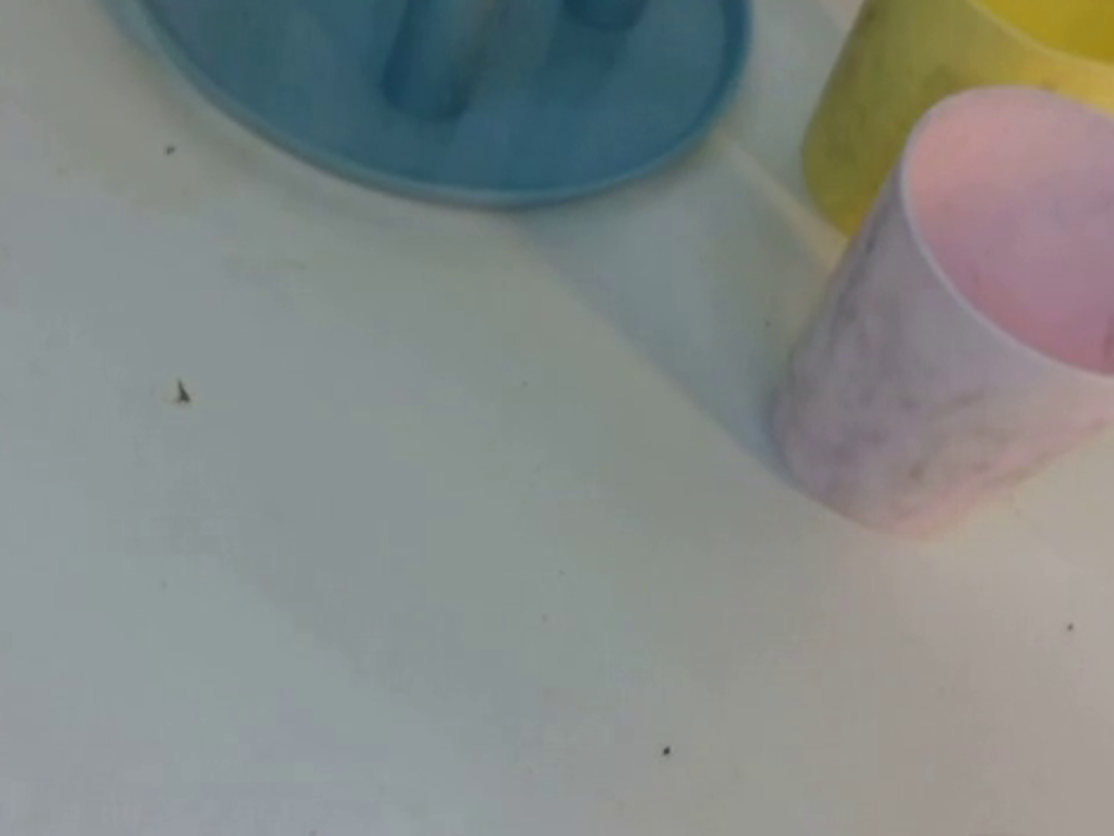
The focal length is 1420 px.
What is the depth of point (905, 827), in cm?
33.0
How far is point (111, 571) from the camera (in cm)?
31.6
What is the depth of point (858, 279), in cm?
31.5
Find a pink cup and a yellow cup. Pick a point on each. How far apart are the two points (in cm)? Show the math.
Pink cup: pixel (971, 347), depth ~ 29.0 cm
Yellow cup: pixel (936, 36), depth ~ 34.6 cm
Offset across the image ~ 8.5 cm
Depth offset = 34.6 - 29.0 = 5.6 cm
Distance = sqrt(offset across the image**2 + depth offset**2) = sqrt(8.5**2 + 5.6**2) = 10.2 cm
